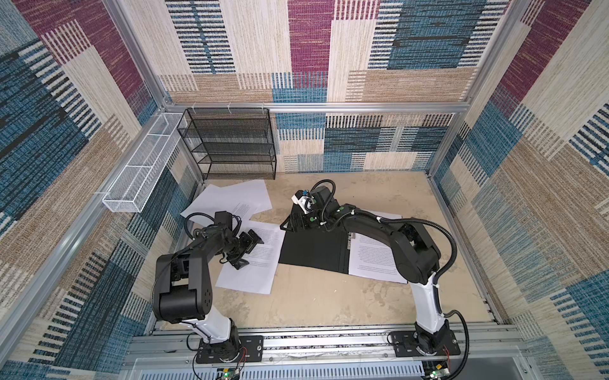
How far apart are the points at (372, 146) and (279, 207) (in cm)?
52.9
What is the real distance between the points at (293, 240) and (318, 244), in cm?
10.3
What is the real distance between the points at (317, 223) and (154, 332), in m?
0.664
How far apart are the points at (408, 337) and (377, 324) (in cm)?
9.7
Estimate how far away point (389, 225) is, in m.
0.593
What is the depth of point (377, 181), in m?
1.206
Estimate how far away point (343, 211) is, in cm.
71.9
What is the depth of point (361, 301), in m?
0.838
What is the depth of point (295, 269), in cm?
91.6
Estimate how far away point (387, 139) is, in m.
1.131
